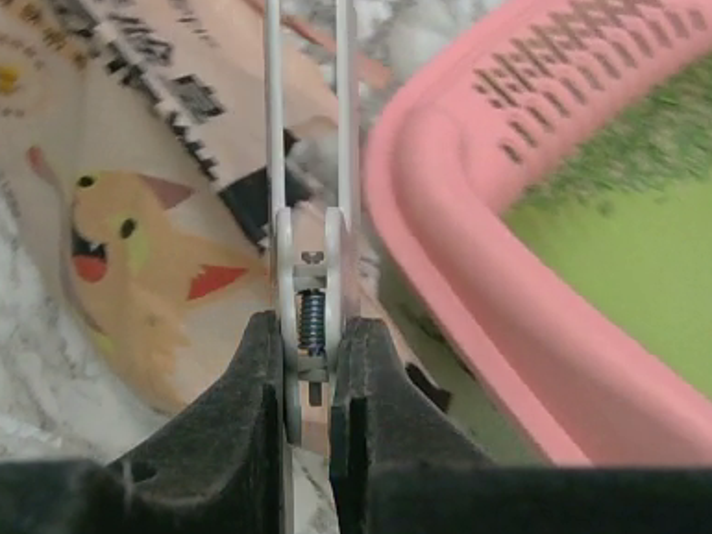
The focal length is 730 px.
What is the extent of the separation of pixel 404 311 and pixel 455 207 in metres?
0.103

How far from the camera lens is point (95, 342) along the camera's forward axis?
1.015ft

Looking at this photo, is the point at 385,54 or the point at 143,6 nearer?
the point at 143,6

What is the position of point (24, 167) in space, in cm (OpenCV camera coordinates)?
(-13.9, -4.2, 30.4)

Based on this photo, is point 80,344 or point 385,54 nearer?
point 80,344

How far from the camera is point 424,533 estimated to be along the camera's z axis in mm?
34

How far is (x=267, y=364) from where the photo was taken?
112mm

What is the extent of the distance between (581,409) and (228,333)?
135mm

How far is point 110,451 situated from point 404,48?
0.934 feet

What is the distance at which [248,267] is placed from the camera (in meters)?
0.264

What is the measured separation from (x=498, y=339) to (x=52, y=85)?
19.9cm

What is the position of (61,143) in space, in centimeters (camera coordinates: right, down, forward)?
(-11.4, -4.8, 27.9)

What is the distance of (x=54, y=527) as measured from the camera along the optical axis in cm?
3.3

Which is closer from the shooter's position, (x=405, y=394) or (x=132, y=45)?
(x=405, y=394)

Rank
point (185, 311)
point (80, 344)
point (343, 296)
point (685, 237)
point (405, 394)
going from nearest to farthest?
point (405, 394)
point (343, 296)
point (185, 311)
point (80, 344)
point (685, 237)

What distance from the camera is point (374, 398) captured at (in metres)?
0.099

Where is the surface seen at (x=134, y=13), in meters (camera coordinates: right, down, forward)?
(-0.078, -0.089, 0.252)

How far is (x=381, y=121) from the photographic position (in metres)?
0.334

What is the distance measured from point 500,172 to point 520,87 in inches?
1.76

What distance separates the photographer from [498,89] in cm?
33.6

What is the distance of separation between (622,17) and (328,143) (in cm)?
17.0

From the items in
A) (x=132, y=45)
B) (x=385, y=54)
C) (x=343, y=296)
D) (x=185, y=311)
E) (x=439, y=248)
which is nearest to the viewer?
(x=343, y=296)

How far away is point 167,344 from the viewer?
10.79 inches
